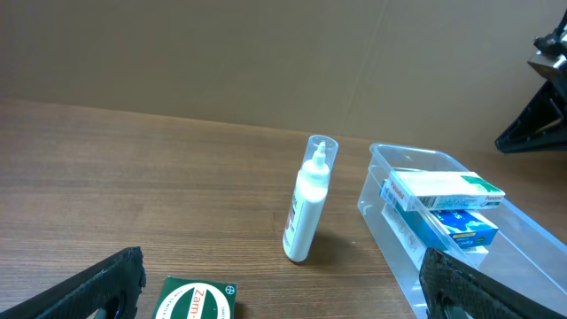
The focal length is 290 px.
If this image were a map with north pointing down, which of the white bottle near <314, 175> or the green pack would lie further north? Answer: the green pack
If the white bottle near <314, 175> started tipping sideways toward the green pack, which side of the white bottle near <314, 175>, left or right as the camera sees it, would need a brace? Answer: left
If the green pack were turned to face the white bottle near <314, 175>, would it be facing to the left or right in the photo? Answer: right
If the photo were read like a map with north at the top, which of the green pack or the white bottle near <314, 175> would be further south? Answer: the green pack
